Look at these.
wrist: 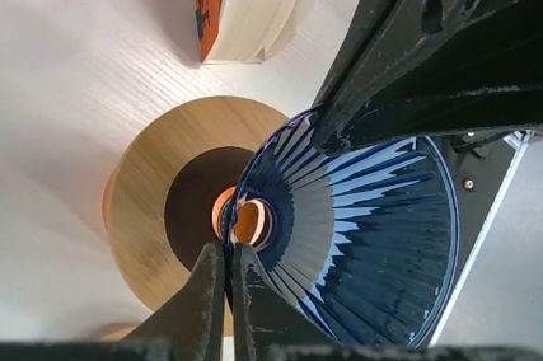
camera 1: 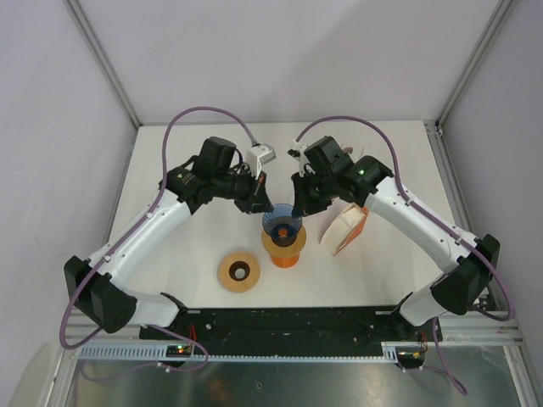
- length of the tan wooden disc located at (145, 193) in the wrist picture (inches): 4.0
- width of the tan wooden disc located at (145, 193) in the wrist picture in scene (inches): 1.9
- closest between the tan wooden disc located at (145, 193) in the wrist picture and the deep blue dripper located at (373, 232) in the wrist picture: deep blue dripper
